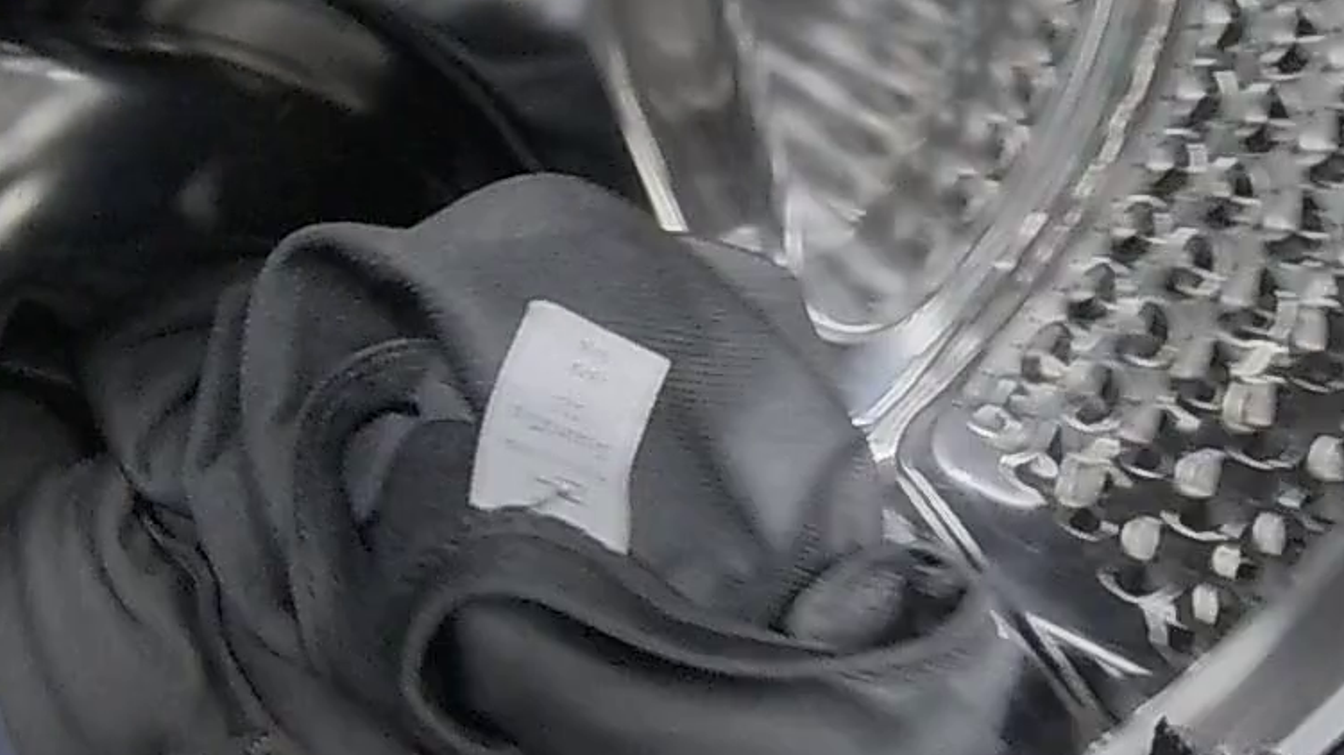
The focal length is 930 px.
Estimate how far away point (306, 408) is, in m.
0.136
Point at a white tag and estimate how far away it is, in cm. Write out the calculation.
Location: (569, 424)
Opposite edges: (543, 516), (604, 325)
Span in pixels = sqrt((604 - 543)**2 + (516 - 325)**2) = 201 px
Physical span ~ 2.8 cm
Depth = focal length * physical span / span in pixels = 930 * 2.8 / 201 = 13.0 cm
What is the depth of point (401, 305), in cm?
13.9
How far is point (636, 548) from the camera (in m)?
0.123
